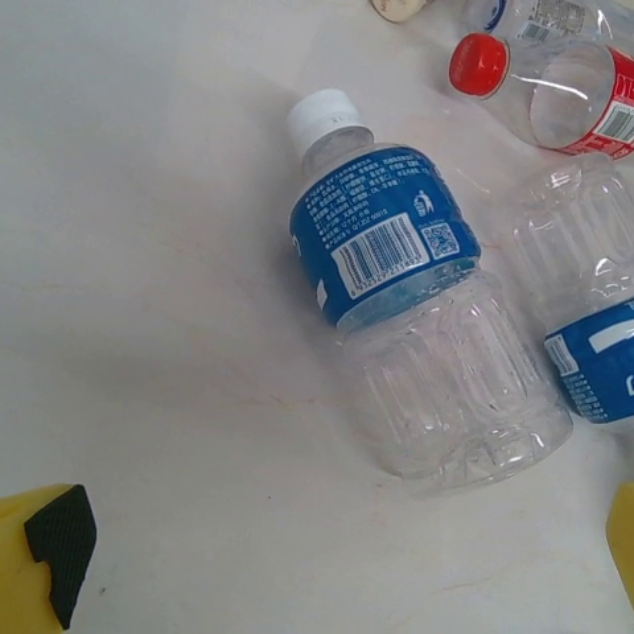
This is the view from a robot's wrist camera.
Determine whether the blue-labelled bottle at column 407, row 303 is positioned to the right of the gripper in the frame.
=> Yes
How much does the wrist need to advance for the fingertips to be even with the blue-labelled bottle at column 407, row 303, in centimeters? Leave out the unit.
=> 9.4
